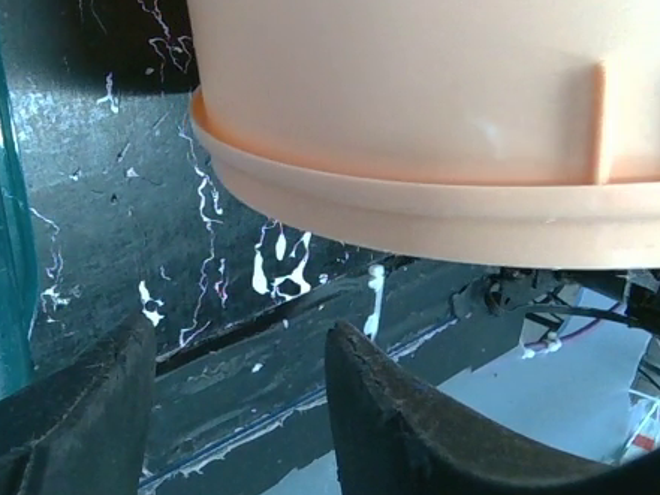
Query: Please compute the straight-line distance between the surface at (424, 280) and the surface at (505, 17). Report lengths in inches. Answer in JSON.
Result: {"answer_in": 13.3}
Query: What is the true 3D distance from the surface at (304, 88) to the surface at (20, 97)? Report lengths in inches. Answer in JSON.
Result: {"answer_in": 5.5}
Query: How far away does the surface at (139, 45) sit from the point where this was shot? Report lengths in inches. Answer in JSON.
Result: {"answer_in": 9.8}
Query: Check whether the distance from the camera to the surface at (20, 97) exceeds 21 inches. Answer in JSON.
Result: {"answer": false}
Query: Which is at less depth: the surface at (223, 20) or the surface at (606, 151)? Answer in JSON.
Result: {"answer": "surface at (606, 151)"}
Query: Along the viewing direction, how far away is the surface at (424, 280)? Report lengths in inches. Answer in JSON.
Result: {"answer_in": 17.6}
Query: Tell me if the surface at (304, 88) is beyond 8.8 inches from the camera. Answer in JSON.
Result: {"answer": false}
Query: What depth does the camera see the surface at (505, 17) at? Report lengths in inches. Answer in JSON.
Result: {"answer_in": 4.6}
